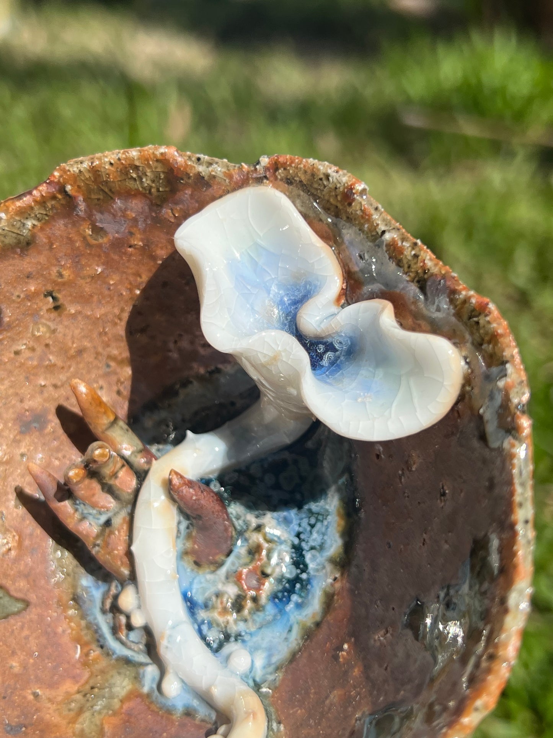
Measured from the camera, point (334, 318) is 111 millimetres away.
The depth of the white glazed flower sculpture at pixel (310, 324) is 112 millimetres.
Looking through the camera, point (259, 322) is about 115 millimetres away.
